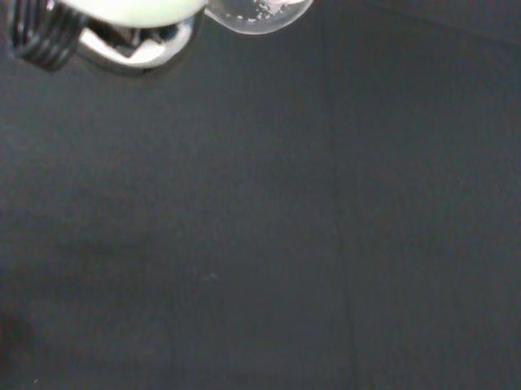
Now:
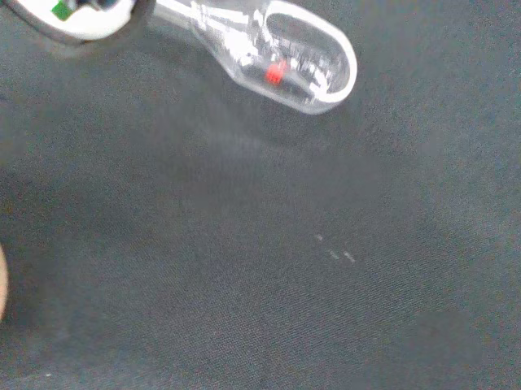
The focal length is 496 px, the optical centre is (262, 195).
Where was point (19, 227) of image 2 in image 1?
[1, 298]
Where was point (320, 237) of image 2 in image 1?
[196, 270]
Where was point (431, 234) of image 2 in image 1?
[263, 255]
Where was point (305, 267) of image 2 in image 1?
[190, 289]
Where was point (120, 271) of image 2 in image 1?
[72, 313]
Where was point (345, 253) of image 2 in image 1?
[214, 276]
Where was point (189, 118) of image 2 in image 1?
[100, 213]
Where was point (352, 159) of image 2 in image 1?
[208, 220]
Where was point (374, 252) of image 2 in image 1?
[231, 272]
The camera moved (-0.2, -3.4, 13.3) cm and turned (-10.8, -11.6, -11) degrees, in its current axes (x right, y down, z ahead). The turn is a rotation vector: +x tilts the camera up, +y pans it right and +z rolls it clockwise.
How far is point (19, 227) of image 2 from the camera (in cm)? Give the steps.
Same point in image 1: (1, 298)
Lens distortion: small
With the camera's turn undone = (1, 298) rotated by (10.8, 11.6, 11) degrees = (116, 161)
Shift in x = 116 - 19 = 97 px
Pixels from centre = 116 - 262 = -146 px
Depth = (focal length * move right - pixels from centre * move ahead) / shift = (496 * (-0.2) - (-146) * 13.3) / 97 = (-99.2 - (-1941.8)) / 97 = 1842.6 / 97 = 19.0 cm
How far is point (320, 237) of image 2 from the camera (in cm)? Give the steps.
Same point in image 1: (196, 270)
Lens distortion: small
With the camera's turn undone = (196, 270) rotated by (10.8, 11.6, 11) degrees = (293, 172)
Shift in y = 172 - 237 = -65 px
Pixels from centre = 172 - 195 = -23 px
Depth = (focal length * move down - pixels from centre * move ahead) / shift = (496 * (-3.4) - (-23) * 13.3) / (-65) = (-1686.4 - (-305.9)) / (-65) = -1380.5 / (-65) = 21.2 cm
